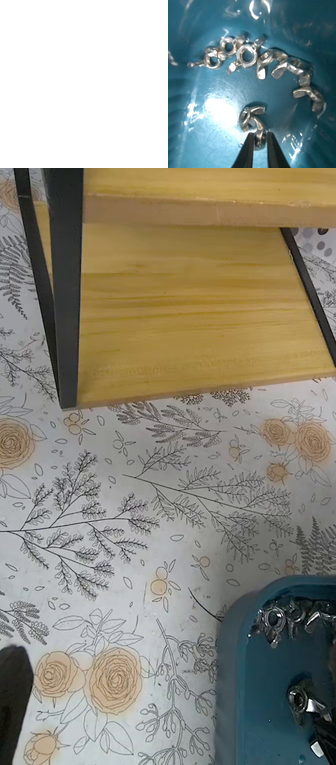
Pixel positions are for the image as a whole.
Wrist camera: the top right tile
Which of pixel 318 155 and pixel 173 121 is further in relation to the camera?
pixel 173 121

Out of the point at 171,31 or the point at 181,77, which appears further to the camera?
the point at 181,77

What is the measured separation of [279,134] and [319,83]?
67mm

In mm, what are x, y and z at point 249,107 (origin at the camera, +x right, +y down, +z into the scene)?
(-2, 23, 99)

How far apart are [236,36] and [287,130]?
10.2cm

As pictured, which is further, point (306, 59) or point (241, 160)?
point (306, 59)

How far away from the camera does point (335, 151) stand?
0.237 ft

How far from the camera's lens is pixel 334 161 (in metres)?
0.071

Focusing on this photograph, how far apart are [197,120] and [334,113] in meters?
0.139

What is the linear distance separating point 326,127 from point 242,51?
0.105 m

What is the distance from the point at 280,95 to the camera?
0.310 ft

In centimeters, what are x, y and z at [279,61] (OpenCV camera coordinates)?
(2.6, -2.0, 8.7)

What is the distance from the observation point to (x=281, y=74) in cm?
8.8

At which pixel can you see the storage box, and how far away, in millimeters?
[171,101], 97 millimeters

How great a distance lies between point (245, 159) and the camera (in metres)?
0.062

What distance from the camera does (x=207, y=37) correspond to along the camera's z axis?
0.288 ft

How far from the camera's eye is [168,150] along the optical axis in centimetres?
11.0

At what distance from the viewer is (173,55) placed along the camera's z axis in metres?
0.079
